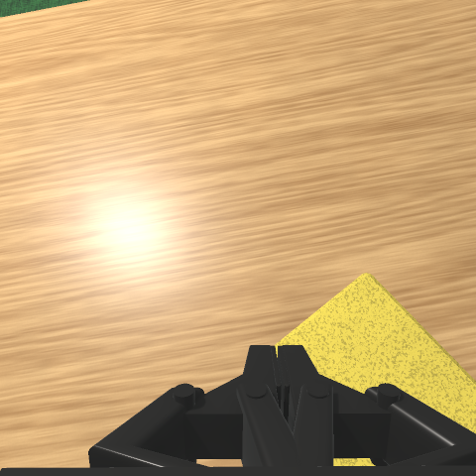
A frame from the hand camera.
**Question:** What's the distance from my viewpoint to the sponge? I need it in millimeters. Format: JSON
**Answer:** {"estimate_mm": 176}

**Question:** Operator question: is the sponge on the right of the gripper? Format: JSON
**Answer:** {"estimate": true}

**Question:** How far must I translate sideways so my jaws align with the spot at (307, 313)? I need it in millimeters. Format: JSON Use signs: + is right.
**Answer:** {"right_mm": 27}

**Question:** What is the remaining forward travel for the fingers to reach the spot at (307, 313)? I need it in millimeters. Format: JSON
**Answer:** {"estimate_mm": 105}

